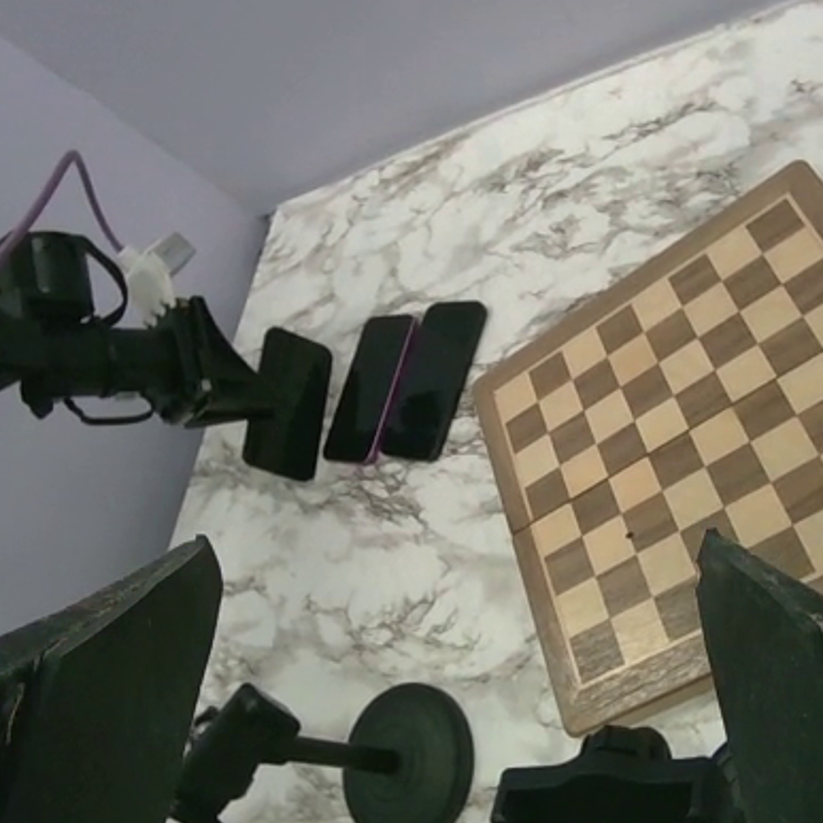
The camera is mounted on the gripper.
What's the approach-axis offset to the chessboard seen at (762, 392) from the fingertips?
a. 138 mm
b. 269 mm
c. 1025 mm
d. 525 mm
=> b.
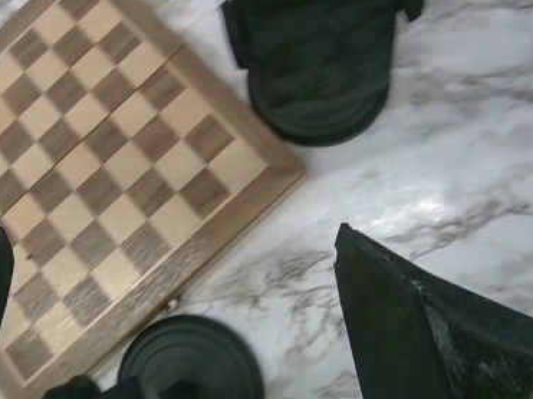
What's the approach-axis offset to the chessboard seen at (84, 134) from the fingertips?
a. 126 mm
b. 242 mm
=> b.
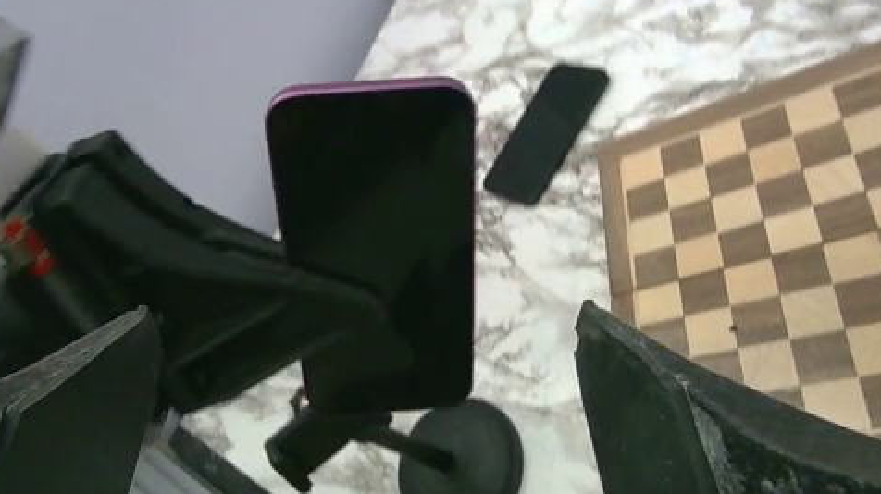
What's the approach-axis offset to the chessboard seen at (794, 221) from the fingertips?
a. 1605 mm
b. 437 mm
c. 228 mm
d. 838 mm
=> c.
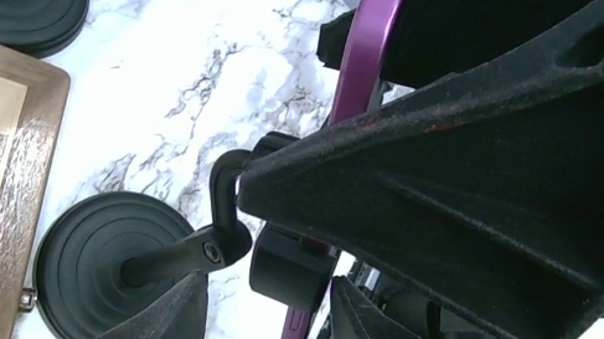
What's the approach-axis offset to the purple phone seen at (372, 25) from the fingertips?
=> 7 mm
